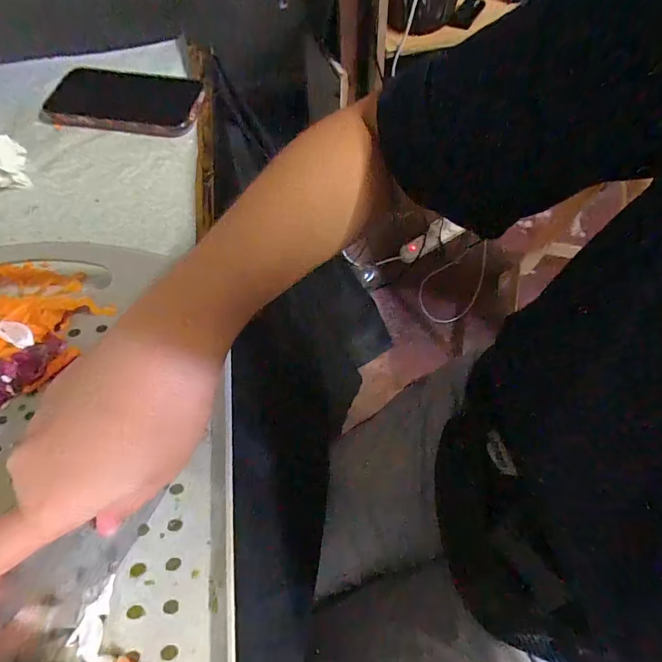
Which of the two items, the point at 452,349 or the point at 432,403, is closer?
the point at 432,403

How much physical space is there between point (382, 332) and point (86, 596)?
916 mm

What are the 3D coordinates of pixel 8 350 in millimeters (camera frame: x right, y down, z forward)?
(-232, 14, 298)

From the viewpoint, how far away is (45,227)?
1.210 ft

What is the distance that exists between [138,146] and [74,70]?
0.466 ft

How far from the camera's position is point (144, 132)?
1.359 ft

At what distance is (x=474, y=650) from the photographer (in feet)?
1.169

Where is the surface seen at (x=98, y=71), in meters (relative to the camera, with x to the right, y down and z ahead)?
(-0.254, -0.284, 0.452)

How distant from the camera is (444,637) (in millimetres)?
365

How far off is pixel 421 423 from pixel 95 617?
0.319 m

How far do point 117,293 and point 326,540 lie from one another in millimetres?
301

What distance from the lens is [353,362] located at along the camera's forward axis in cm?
107.7

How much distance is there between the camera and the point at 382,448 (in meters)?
0.440

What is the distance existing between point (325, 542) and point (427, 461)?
0.429 ft

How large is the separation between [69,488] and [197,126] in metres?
0.365

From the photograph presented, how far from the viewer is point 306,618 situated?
0.382 meters

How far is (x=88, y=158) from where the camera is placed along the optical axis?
0.405 meters

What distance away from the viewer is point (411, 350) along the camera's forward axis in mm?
1098

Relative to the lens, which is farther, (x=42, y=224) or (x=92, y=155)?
(x=92, y=155)

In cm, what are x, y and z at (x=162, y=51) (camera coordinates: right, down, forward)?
(-19.2, -31.8, 47.1)

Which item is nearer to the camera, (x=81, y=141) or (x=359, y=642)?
(x=359, y=642)

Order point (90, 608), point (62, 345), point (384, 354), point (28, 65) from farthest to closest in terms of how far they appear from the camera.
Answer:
point (384, 354) → point (28, 65) → point (62, 345) → point (90, 608)

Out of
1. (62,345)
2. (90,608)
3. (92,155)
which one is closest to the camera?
(90,608)
